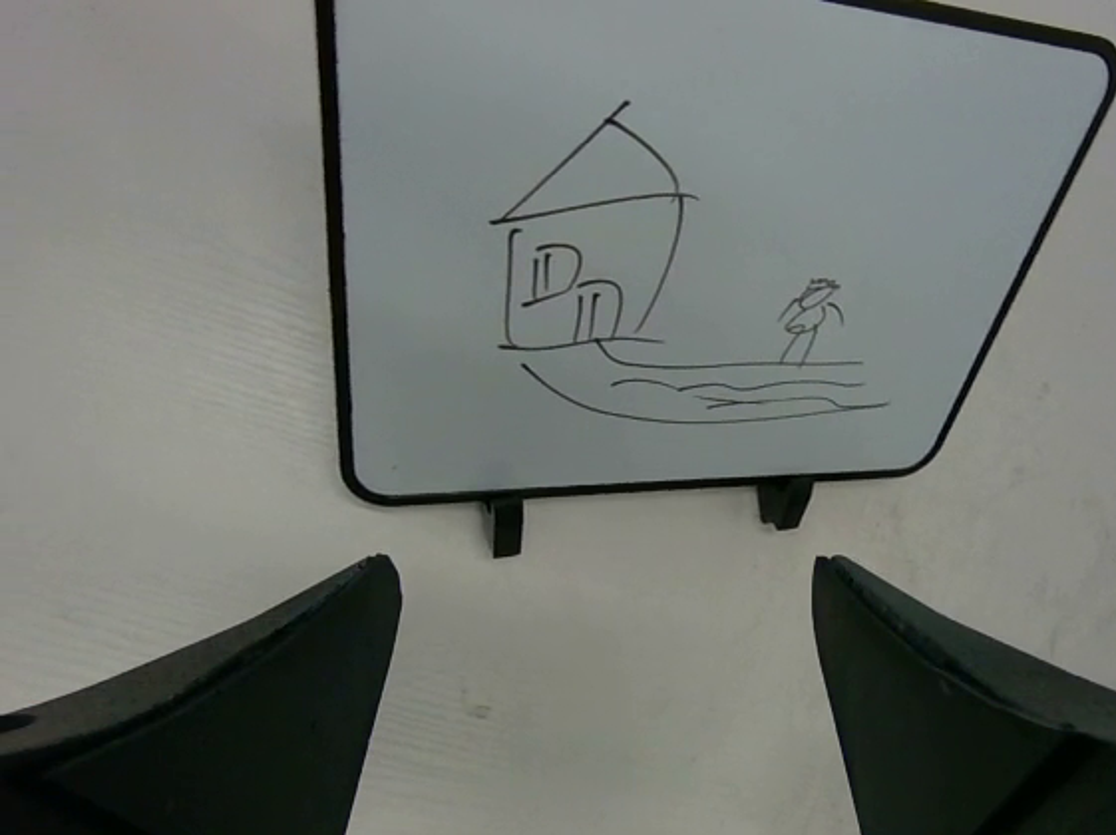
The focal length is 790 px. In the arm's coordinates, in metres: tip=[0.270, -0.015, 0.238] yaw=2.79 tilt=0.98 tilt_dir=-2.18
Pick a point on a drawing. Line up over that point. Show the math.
Drawing: pixel (593, 237)
Where the gripper would land: (453, 543)
Gap right in the picture: about 0.035 m
Gap up in the picture: about 0.114 m
Picture right, in the arm's axes = (cos(yaw), sin(yaw)) = (cos(2.79), sin(2.79)) = (-0.939, 0.344)
Picture up, in the arm's axes = (-sin(yaw), cos(yaw)) = (-0.344, -0.939)
Move = gap right * picture right + gap up * picture up = 0.035 * (-0.939, 0.344) + 0.114 * (-0.344, -0.939) = (-0.072, -0.095) m
New position = tip + move = (0.270, -0.015) + (-0.072, -0.095) = (0.198, -0.110) m
Length of the move = sqrt((-0.072)^2 + (-0.095)^2) = 0.119 m
Lined up to begin with (within 0.02 m)? 0.119 >= 0.02, so no
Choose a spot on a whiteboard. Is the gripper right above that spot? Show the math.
Whiteboard: pixel (657, 243)
Where the gripper would land: (453, 543)
Gap right in the picture: about 0.060 m
Gap up in the picture: about 0.116 m
Picture right, in the arm's axes = (cos(yaw), sin(yaw)) = (cos(2.79), sin(2.79)) = (-0.939, 0.344)
Picture up, in the arm's axes = (-sin(yaw), cos(yaw)) = (-0.344, -0.939)
Move = gap right * picture right + gap up * picture up = 0.060 * (-0.939, 0.344) + 0.116 * (-0.344, -0.939) = (-0.096, -0.088) m
New position = tip + move = (0.270, -0.015) + (-0.096, -0.088) = (0.174, -0.103) m
Length of the move = sqrt((-0.096)^2 + (-0.088)^2) = 0.130 m
Lined up (within 0.02 m)? 0.130 >= 0.02, so no
